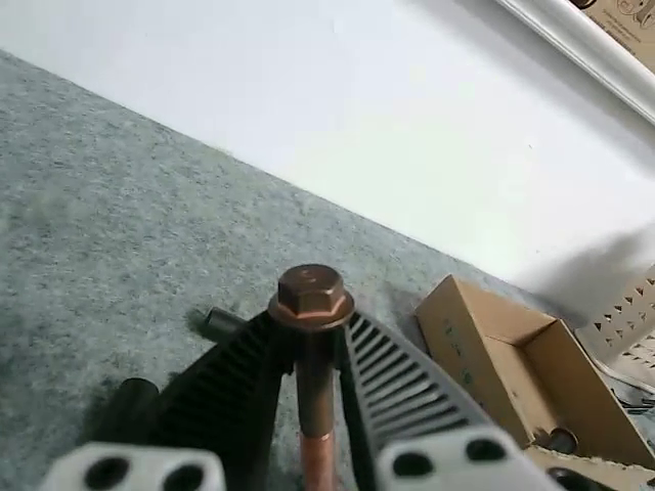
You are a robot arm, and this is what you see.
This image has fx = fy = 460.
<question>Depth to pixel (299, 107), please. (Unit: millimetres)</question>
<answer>about 439 mm</answer>
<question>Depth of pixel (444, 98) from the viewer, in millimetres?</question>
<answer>about 457 mm</answer>
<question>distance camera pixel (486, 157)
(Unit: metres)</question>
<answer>about 0.50 m</answer>
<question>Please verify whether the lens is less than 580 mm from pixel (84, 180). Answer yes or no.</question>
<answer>yes</answer>
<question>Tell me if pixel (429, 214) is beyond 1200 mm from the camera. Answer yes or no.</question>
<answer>no</answer>
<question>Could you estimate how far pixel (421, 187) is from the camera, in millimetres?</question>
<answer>about 510 mm</answer>
